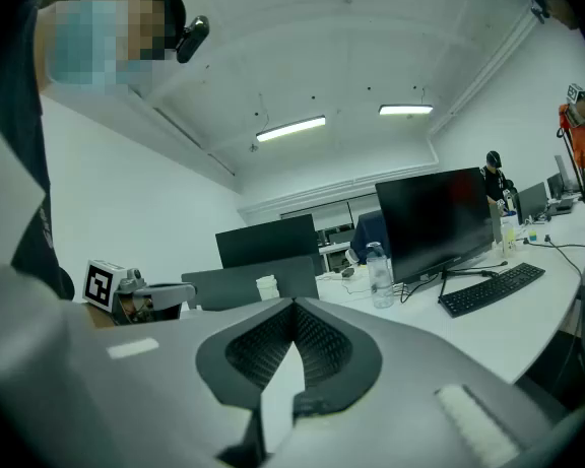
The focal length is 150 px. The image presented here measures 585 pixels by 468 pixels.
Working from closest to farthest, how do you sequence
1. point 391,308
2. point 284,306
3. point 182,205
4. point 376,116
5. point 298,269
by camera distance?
point 284,306, point 391,308, point 298,269, point 182,205, point 376,116

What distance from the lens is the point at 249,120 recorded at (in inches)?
94.22

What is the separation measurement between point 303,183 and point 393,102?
264.4 centimetres

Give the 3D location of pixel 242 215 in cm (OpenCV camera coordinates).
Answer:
(-126.4, -44.9, 373.7)

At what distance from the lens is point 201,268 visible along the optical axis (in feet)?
6.798

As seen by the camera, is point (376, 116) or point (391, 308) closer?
point (391, 308)

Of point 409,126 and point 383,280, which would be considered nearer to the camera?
point 383,280

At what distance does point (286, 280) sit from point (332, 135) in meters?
3.485

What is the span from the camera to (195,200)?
7.415ft

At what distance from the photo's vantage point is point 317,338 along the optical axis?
0.265ft

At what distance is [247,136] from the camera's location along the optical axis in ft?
8.814

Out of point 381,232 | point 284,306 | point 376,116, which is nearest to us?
point 284,306

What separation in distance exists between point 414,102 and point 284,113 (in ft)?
8.959

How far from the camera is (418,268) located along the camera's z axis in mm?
460

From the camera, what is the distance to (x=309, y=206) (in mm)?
3606

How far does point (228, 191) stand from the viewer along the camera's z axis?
3340 mm

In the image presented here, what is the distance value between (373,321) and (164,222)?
2266 millimetres

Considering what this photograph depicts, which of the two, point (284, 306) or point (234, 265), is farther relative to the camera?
point (234, 265)

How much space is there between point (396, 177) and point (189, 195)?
4.098m

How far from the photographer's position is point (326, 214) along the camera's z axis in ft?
12.429

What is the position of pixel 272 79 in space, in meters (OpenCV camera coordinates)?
(-0.315, -2.313, 1.667)

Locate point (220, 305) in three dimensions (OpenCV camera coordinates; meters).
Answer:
(-0.401, 0.404, 0.789)

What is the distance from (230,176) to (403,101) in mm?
4316
